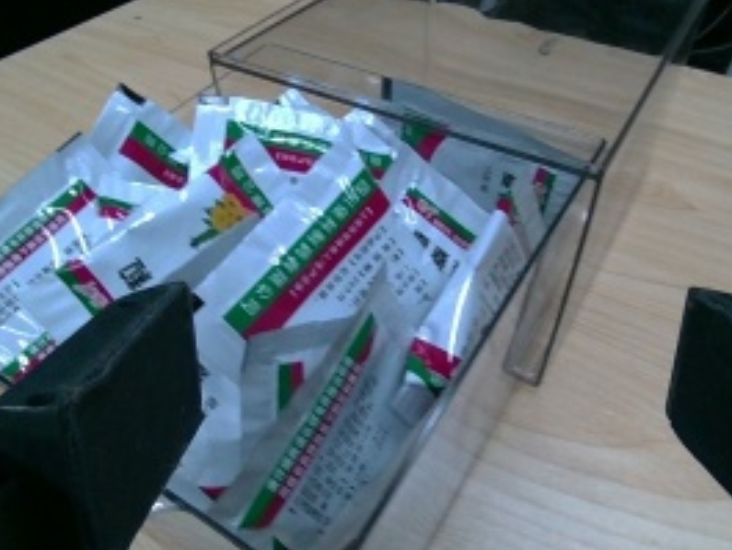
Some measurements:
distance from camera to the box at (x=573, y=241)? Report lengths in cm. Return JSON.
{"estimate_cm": 19.1}
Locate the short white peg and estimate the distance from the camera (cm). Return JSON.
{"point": null, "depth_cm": null}
